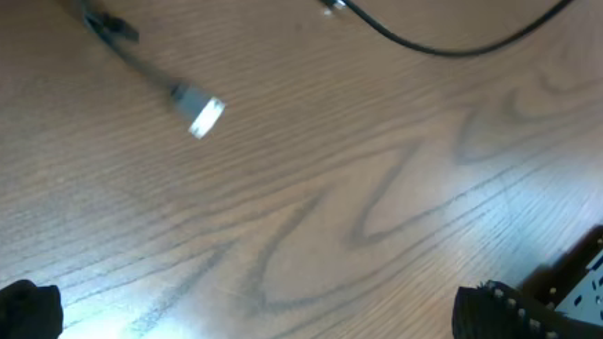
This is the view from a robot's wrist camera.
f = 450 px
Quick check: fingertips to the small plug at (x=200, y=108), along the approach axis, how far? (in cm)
19.9
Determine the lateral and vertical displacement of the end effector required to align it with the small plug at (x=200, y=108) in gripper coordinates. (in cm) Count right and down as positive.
-3.8, 3.1
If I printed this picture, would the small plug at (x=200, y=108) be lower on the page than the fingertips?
no
